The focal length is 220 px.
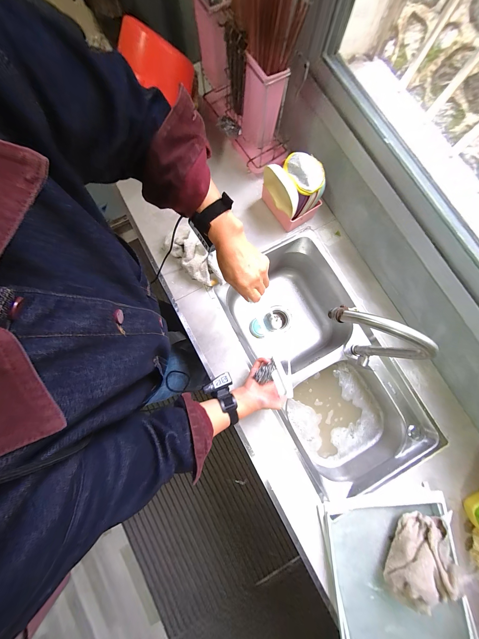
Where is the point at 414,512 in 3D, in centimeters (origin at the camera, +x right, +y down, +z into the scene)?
(45.6, 50.3, 56.1)

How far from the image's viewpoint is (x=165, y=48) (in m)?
0.518

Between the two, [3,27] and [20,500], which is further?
[3,27]

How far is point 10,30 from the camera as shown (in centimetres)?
16.5

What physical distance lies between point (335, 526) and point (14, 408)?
0.777 meters

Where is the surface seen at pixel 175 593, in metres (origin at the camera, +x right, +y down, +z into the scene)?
(-0.363, 1.558, 1.226)

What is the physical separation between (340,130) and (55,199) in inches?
26.85

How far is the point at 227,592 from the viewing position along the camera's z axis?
126.0cm

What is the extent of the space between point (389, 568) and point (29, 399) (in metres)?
0.846

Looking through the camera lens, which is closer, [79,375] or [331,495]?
[79,375]

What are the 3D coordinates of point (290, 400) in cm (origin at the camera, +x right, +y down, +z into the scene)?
(17.1, 27.2, 72.4)

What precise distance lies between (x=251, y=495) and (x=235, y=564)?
15.06 inches

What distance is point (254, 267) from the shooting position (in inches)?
14.78

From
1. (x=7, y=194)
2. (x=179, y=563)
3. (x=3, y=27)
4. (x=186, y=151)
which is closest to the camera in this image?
(x=7, y=194)

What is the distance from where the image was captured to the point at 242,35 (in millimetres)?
497

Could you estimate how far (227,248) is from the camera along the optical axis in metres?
0.365

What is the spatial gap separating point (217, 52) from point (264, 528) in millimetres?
2061

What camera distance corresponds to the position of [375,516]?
1.912 ft

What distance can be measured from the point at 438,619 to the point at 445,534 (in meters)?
0.215

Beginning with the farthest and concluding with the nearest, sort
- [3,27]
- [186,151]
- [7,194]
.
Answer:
1. [186,151]
2. [3,27]
3. [7,194]

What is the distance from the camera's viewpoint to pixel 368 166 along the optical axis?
533 mm

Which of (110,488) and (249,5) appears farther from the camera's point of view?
(249,5)

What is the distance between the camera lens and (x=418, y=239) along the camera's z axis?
1.701 ft
